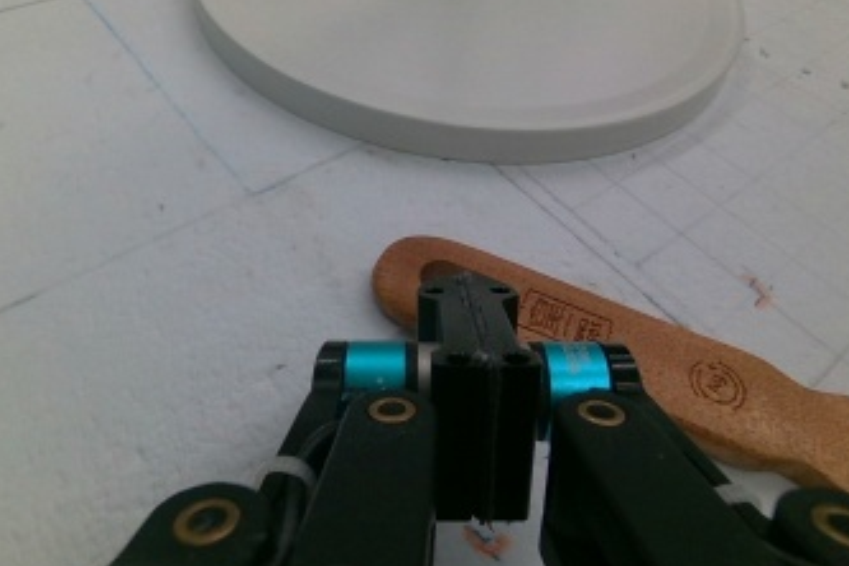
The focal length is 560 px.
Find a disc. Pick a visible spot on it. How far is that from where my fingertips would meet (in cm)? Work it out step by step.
Where the fingertips would meet: at (455, 332), depth ~ 11.4 cm
Disc: at (485, 75), depth ~ 16.9 cm
Ahead = object depth - fingertip depth = 16.9 - 11.4 = 5.5 cm
Right of the fingertips ~ 1.4 cm
Down from the fingertips ~ -7.5 cm
Straight-line distance = sqrt(ahead**2 + right**2 + down**2) = sqrt(5.5**2 + 1.4**2 + (-7.5)**2) = 9.4 cm
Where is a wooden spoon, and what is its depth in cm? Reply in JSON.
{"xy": [837, 444], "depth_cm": 9.2}
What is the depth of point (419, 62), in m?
0.170
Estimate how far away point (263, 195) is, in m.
0.148
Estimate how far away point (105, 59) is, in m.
0.176
